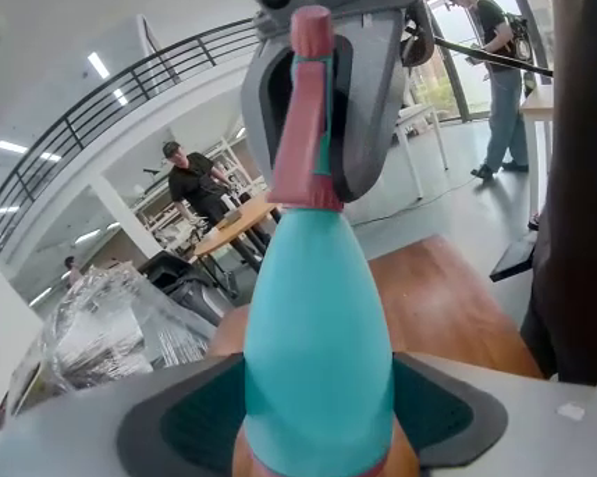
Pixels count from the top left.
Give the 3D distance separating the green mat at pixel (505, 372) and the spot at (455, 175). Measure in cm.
Not in frame.
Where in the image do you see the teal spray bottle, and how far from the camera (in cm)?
(309, 349), 6.5 cm
